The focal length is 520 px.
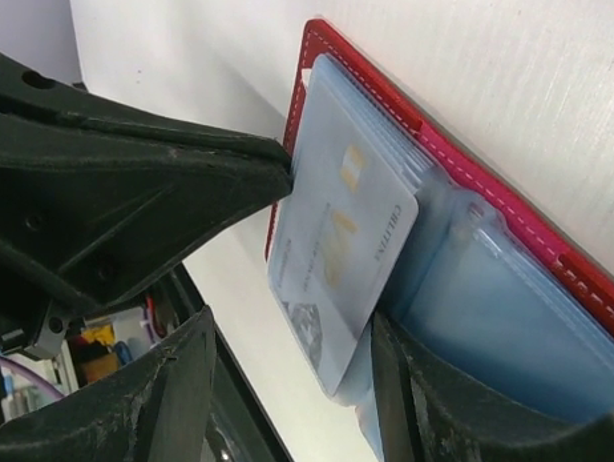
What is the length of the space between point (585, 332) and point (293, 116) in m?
0.12

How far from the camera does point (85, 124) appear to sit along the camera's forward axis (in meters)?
0.16

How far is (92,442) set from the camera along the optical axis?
0.218 feet

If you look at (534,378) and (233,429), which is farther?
(233,429)

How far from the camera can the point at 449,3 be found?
111 mm

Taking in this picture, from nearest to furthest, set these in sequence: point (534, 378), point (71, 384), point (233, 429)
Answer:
point (534, 378)
point (233, 429)
point (71, 384)

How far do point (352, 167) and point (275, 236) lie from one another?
0.06 metres

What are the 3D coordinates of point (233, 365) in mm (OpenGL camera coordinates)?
(-47, -86, -330)

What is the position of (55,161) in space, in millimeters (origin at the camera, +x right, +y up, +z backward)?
(-70, 19, -145)

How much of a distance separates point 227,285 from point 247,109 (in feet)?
0.36

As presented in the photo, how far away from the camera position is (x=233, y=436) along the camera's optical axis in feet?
1.16

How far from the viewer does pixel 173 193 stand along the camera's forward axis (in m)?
0.17

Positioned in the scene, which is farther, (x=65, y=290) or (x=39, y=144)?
(x=65, y=290)

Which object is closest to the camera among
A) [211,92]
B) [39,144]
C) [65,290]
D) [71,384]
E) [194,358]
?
[194,358]

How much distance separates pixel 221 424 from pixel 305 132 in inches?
11.12

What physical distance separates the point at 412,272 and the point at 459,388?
41 mm

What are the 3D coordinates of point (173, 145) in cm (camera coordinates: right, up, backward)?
(-4.1, 2.6, -16.4)

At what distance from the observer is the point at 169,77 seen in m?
0.30

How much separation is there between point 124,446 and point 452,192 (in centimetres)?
7.9

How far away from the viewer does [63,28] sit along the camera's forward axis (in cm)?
59.1

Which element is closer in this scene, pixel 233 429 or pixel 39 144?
pixel 39 144

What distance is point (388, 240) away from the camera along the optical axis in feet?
0.41

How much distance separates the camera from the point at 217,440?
1.295 ft
